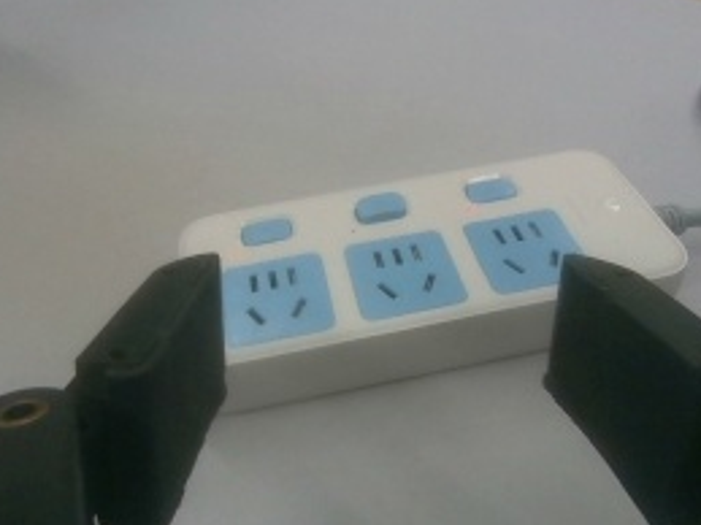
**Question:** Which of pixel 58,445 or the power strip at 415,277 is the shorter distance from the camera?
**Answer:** pixel 58,445

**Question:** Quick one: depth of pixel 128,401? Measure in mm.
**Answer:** 68

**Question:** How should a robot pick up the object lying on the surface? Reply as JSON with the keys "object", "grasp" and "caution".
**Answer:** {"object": "power strip", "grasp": "close the fingers across its narrower width, on the long side walls", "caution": "avoid pressing the switches or pulling on the cord"}

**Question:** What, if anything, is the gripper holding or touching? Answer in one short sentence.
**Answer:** The gripper is open and does not appear to be holding anything.

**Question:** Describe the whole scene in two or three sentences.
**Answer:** A white power strip with light blue socket panels and light blue switches lies on a plain, pale surface. A grey cord leaves its right end, and dark gripper fingers show at the lower left and lower right of the view.

